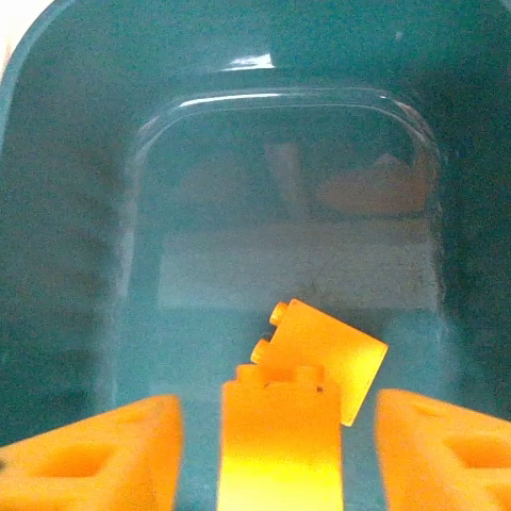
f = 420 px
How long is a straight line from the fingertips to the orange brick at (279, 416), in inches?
approx 0.9 in
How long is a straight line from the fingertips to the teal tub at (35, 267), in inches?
approx 4.0 in
